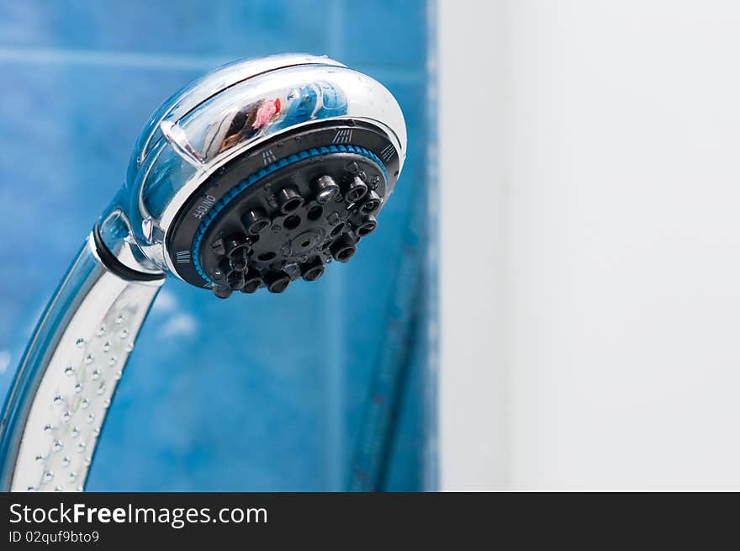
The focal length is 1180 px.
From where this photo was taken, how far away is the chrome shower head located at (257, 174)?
about 312 mm
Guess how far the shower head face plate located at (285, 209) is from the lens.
about 314 mm
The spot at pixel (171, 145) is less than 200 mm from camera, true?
no
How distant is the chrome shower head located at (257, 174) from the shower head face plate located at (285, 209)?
about 12 mm
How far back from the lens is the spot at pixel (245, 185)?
about 313 mm
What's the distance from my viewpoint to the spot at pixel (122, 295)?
about 357 mm
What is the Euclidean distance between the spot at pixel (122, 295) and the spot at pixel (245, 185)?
about 68 mm
